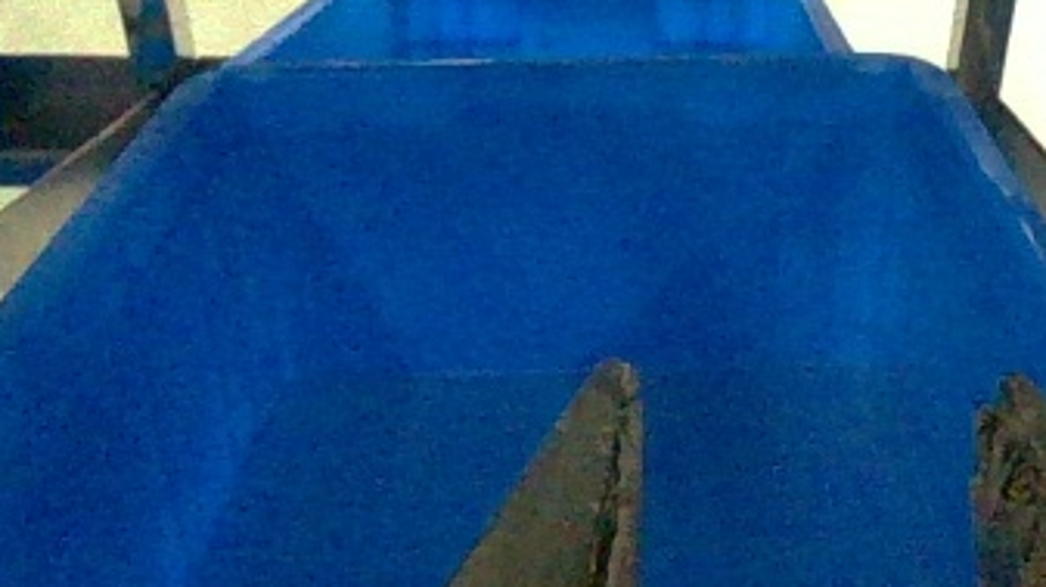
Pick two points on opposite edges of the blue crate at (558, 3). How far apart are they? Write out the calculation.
Physical size ~ 33.2 cm
Opposite edges: (305, 3), (824, 3)
Apparent size = 824 - 305 = 519 px
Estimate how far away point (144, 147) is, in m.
0.470
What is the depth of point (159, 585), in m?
0.442
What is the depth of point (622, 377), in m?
0.101
